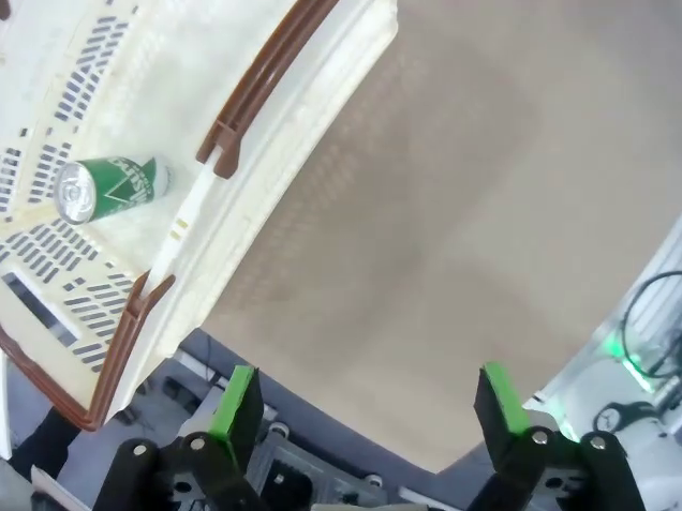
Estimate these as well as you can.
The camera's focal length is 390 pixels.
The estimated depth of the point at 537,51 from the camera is 299 millimeters.
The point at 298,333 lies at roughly 409 millimeters from the camera.
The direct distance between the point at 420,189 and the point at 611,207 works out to 205 millimeters.
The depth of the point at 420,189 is 351 millimeters.
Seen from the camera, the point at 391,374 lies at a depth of 411 millimeters.
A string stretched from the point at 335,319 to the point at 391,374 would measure 90 millimeters.
